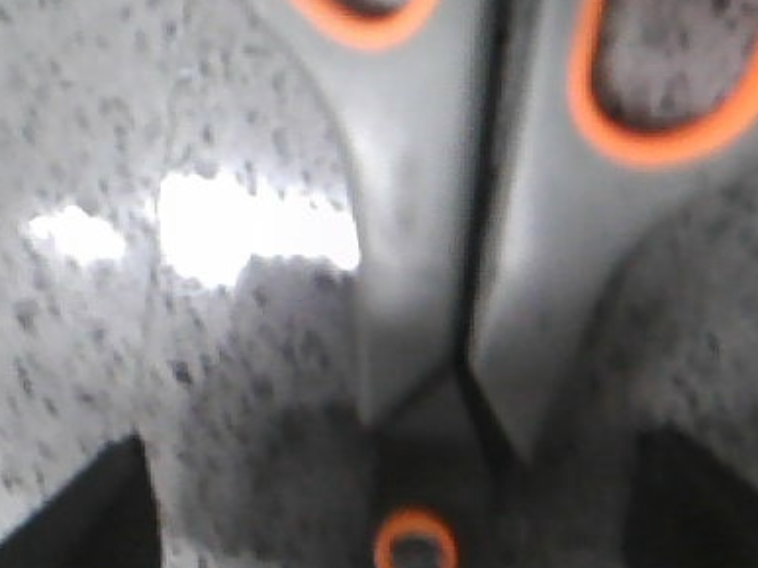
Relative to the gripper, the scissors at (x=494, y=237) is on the right.
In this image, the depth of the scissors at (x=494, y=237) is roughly 0.112m.
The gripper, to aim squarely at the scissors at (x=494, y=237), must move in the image up.
